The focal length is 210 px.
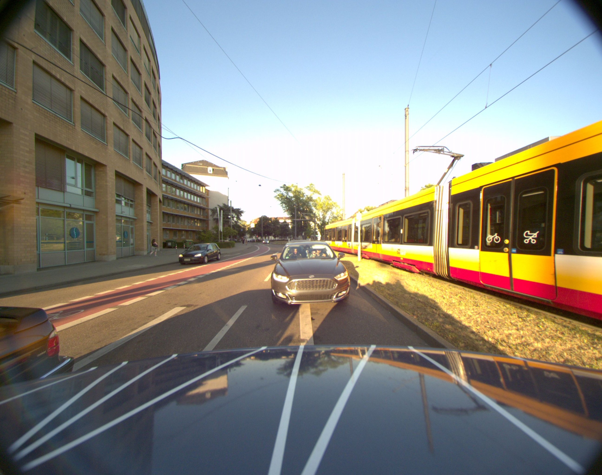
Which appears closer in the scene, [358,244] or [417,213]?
[417,213]

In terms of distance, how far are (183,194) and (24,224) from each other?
4135cm

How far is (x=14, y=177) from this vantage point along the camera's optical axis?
31.2ft

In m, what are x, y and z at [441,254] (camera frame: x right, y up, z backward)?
(4.40, -0.46, -6.66)

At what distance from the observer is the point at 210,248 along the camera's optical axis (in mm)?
16467

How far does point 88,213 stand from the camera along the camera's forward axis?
14.2 m

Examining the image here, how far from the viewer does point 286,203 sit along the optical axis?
226 feet

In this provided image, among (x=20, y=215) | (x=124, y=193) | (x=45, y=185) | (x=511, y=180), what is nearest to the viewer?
(x=511, y=180)

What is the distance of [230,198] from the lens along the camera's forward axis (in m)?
65.3

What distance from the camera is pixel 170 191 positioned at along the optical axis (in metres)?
43.1

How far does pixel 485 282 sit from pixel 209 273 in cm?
1102

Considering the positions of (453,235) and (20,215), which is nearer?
(453,235)

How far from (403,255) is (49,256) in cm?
1840

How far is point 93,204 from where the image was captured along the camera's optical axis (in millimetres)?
14622

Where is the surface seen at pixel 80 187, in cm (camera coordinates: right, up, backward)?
(-1556, 368, -1483)

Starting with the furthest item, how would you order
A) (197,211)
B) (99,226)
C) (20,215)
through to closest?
(197,211), (99,226), (20,215)

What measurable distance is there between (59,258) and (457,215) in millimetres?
19446

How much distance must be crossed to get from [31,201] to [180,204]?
39116mm

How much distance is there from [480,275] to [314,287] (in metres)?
4.22

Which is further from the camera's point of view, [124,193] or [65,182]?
[124,193]

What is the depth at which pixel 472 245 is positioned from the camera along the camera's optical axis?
527 cm

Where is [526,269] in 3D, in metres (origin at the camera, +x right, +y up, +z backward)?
(4.30, -0.57, -4.05)

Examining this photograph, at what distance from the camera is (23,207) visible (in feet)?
32.2
